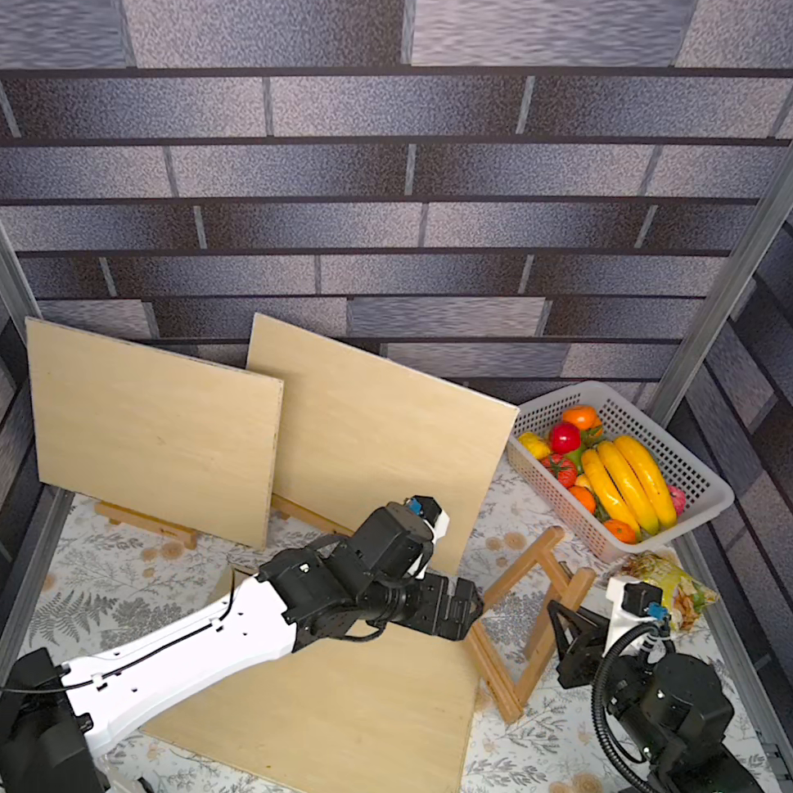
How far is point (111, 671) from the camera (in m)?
0.45
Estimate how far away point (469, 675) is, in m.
0.89
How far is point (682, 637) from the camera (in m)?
0.94
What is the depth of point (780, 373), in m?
0.90
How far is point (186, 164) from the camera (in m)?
0.87
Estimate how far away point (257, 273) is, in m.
1.01
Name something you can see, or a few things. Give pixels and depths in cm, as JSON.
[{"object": "white plastic basket", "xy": [610, 470], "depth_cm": 105.3}, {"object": "red apple", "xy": [565, 435], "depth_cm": 107.1}, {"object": "orange fruit top", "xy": [585, 417], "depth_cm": 113.0}, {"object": "yellow lemon", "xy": [530, 439], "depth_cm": 112.5}, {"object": "yellow banana bunch", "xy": [625, 475], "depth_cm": 103.5}]
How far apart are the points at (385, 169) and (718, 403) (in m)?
0.71
